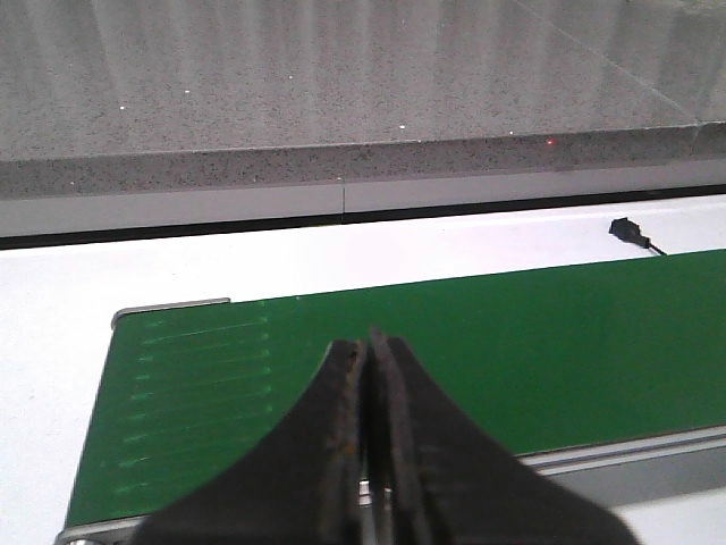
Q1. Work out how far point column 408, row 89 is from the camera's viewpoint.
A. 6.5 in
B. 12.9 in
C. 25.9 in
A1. C.

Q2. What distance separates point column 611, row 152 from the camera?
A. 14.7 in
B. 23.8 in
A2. B.

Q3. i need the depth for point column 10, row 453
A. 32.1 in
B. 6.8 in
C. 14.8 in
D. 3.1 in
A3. C.

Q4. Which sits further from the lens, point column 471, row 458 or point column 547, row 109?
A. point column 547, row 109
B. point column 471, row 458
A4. A.

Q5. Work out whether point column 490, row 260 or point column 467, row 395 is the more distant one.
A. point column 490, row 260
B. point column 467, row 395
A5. A.

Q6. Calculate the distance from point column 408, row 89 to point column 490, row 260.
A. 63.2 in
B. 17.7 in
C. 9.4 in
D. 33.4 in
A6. C.

